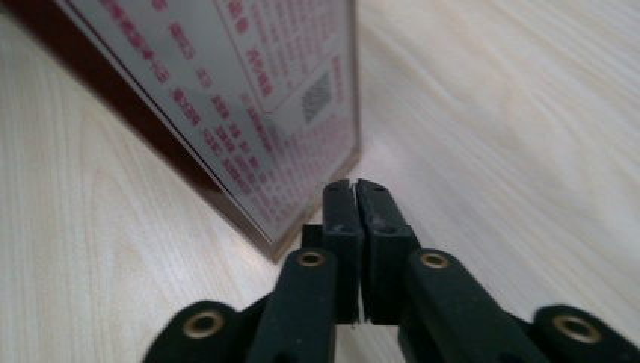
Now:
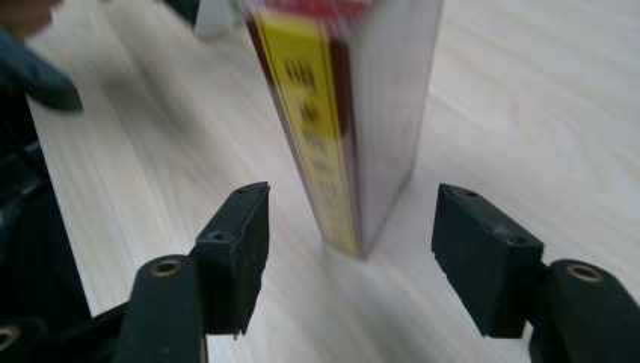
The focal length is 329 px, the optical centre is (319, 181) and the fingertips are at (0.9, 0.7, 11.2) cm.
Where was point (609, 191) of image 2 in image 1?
[597, 217]
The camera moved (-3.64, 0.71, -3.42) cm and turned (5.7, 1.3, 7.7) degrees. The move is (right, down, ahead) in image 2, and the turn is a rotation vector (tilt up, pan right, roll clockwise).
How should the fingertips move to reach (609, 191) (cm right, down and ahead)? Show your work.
Same point in image 1: (597, 217)
Lens distortion: small
Without the rotation = (597, 217) rotated by (-5.7, -1.3, -7.7) degrees = (592, 212)
Parallax in y = 212 - 191 = 21 px
Pixels from centre = 212 - 181 = 31 px
Depth = (focal length * move down - pixels from centre * move ahead) / parallax = (329 * 0.71 - 31 * (-3.42)) / 21 = (233.59 - (-106.02)) / 21 = 339.61 / 21 = 16.2 cm
Right of the camera = (x - centre x) * depth / focal length = (609 - 319) * 16.2 / 329 = 14.3 cm
Down from the camera = (y - centre y) * depth / focal length = (191 - 181) * 16.2 / 329 = 0.5 cm
From the fingertips = (right, down, depth) - fingertips = (14.3, 0.5, 16.2) - (0.9, 0.7, 11.2) = (13.4, -0.2, 5.0) cm
Between the fingers? no
